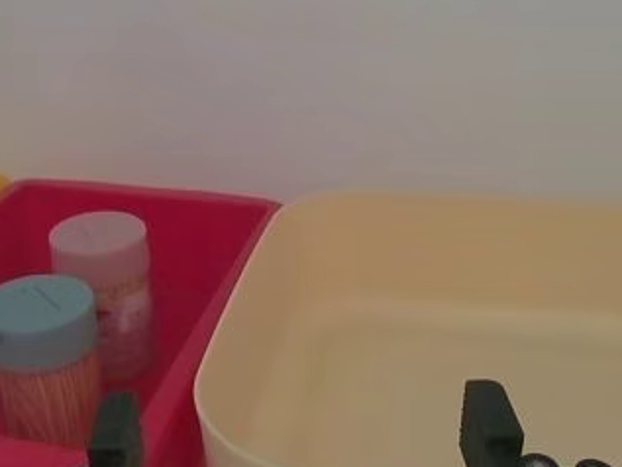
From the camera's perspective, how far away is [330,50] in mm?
471

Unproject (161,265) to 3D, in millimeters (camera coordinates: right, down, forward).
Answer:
(-94, 20, 482)

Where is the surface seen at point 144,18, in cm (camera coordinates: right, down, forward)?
(-10.8, -13.9, 49.5)

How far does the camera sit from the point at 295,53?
0.479 metres

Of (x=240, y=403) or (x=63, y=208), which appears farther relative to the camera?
(x=63, y=208)

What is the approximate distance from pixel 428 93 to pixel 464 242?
9.3 centimetres

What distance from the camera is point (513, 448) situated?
0.156 meters

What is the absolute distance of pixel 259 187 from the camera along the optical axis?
0.529 m

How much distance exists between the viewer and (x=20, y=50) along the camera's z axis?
0.529 metres

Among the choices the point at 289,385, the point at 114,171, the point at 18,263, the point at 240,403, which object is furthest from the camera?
the point at 114,171

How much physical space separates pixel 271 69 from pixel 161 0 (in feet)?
0.271

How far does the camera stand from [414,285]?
0.466 metres

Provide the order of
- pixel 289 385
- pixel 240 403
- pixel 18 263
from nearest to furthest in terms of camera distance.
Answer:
pixel 240 403
pixel 289 385
pixel 18 263

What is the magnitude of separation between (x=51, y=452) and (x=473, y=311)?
0.900ft

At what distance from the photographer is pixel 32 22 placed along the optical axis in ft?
1.697

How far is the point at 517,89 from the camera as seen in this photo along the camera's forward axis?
452 millimetres

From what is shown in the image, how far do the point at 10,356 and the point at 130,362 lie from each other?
97 millimetres

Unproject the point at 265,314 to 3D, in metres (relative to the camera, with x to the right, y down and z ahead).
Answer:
(-0.023, 0.041, 0.393)

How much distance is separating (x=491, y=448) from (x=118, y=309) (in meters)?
0.263

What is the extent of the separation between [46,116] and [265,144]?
166 mm

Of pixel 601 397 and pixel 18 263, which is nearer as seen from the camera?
pixel 601 397

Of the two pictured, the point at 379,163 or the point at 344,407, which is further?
the point at 379,163

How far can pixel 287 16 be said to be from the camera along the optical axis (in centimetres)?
46.8
